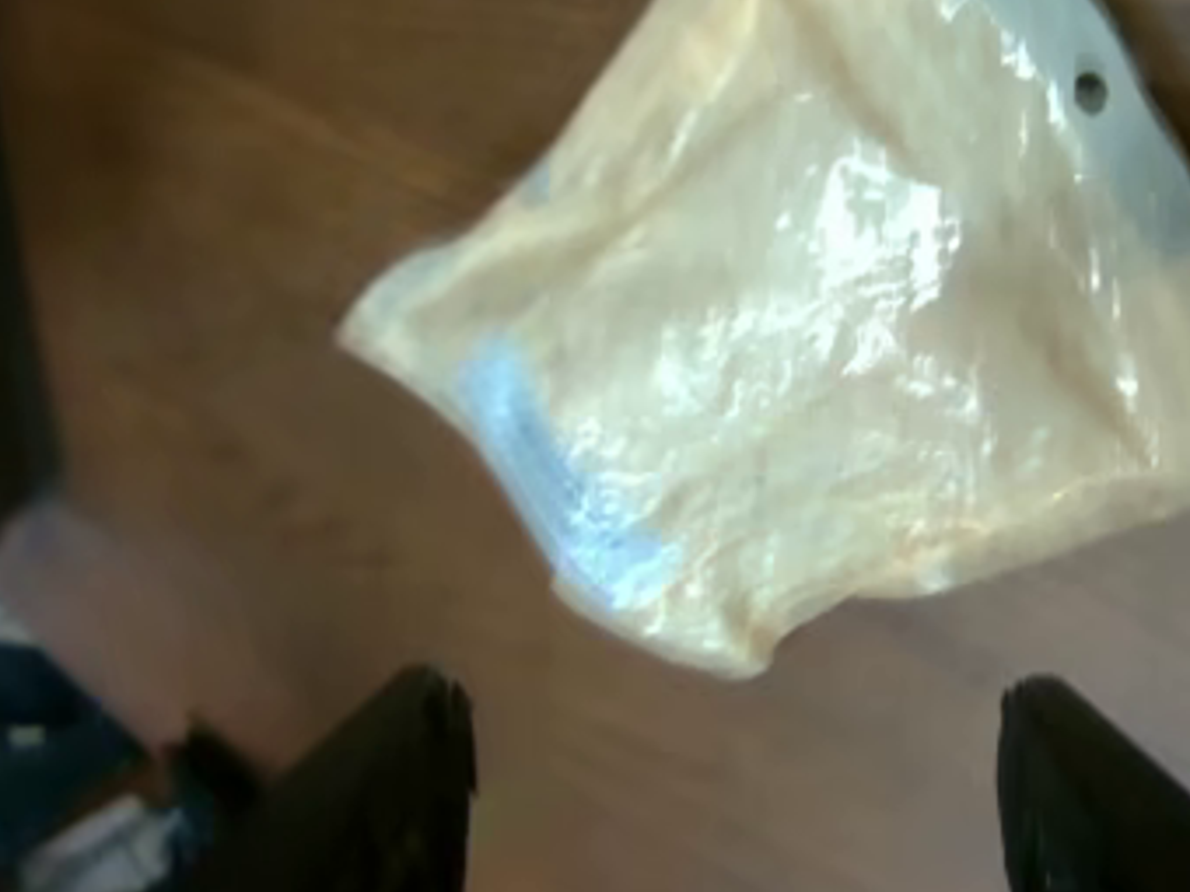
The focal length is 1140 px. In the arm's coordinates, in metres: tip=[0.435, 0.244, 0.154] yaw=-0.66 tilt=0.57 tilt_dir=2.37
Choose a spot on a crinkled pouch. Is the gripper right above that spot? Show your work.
Crinkled pouch: at (855, 337)
Where the gripper would land: (1186, 275)
Gap right in the picture ≈ -0.062 m
Gap up in the picture ≈ -0.024 m
Picture right, in the arm's axes = (cos(yaw), sin(yaw)) = (cos(-0.66), sin(-0.66)) = (0.790, -0.613)
Picture up, in the arm's axes = (-sin(yaw), cos(yaw)) = (0.613, 0.790)
Move = gap right * picture right + gap up * picture up = -0.062 * (0.790, -0.613) + (-0.024) * (0.613, 0.790) = (-0.064, 0.019) m
New position = tip + move = (0.435, 0.244) + (-0.064, 0.019) = (0.371, 0.263) m
Distance to move = sqrt((-0.064)^2 + 0.019^2) = 0.067 m
Lined up (within 0.02 m)? 0.067 >= 0.02, so no
